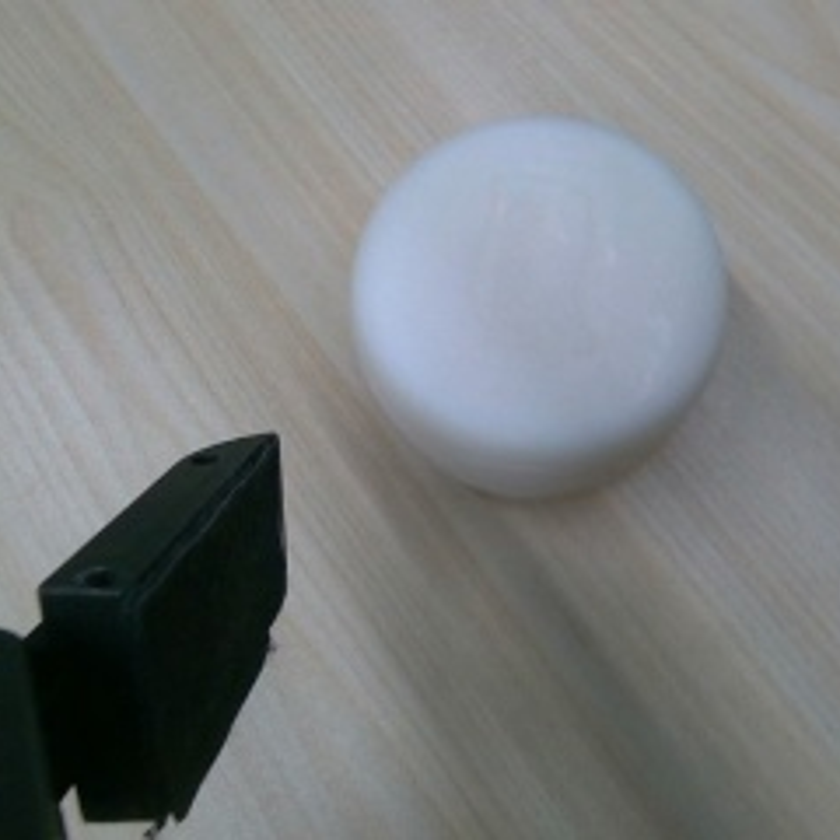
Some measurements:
width of the round white soap in centimeters? A rough figure will do.
=> I'd estimate 6 cm.
From this vantage point, how far off is the round white soap in centimeters? A rough figure will do.
=> 12 cm, roughly.
